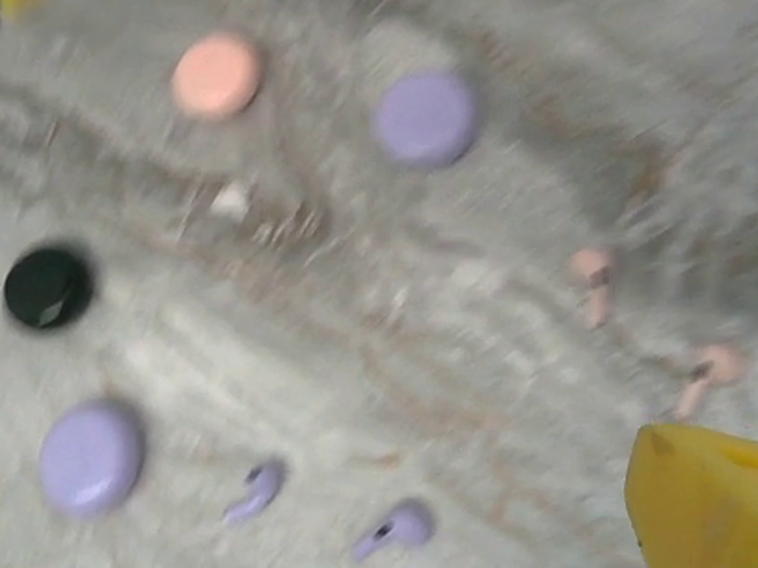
Toward which side of the frame must the black disc at (51, 284) be moved to get to the purple earbud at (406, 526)? Say left or right. right
Is the 0.8 inches finger gap too small to fit the black disc at (51, 284)? Yes or no? Yes
width of the purple disc at (429, 114) less than 4.3 inches? Yes or no? Yes
the spot where the purple earbud at (406, 526) is: what camera-relative move (left/right, up/down, forward/back) gets the purple disc at (429, 114) there? [inches] A rough figure will do. Positive means left and up and forward. [1, -7, -2]
Judging by the image, which way, down or up, should the black disc at (51, 284) go to reach the purple earbud? down
